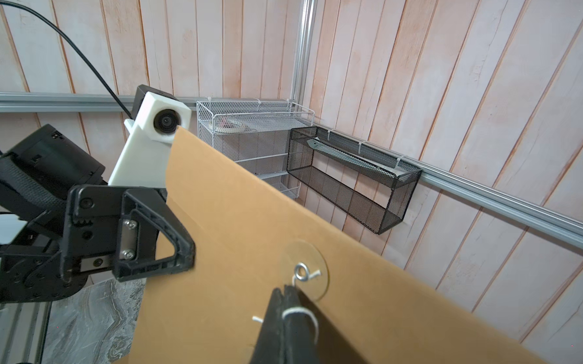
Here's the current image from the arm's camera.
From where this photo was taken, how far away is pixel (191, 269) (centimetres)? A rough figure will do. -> Roughly 15 centimetres
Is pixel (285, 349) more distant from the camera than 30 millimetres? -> Yes
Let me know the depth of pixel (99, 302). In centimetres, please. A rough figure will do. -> Roughly 53 centimetres
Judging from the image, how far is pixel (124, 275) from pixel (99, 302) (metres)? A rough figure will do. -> Roughly 0.54 metres
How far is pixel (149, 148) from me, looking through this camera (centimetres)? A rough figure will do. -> Roughly 18 centimetres
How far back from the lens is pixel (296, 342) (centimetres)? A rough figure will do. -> Roughly 7 centimetres
